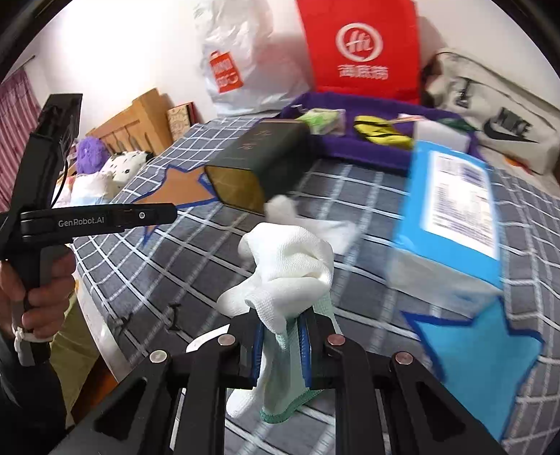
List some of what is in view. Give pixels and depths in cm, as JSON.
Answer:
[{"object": "white glove", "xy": [288, 262], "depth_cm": 10.9}]

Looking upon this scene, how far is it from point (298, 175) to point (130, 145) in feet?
4.384

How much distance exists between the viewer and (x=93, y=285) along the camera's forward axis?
216mm

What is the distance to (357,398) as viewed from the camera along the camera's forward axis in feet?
0.151

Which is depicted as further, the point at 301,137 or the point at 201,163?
the point at 201,163

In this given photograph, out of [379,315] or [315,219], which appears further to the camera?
[315,219]

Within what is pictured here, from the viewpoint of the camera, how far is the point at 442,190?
14.3cm

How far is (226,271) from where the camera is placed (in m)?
0.204

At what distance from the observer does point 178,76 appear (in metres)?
0.657

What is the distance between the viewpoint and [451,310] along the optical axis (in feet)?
0.433

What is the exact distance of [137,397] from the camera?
0.045 m

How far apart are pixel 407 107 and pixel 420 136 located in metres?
0.140

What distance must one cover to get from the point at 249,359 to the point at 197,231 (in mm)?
206

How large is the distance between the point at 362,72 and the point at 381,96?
6.2 centimetres

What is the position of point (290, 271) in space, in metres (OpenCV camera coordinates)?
(0.005, 0.021, 0.107)

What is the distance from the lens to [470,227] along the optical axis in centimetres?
11.6

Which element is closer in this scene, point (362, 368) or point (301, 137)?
point (362, 368)

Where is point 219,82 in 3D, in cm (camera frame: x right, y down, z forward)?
(-13.9, -33.8, 42.0)
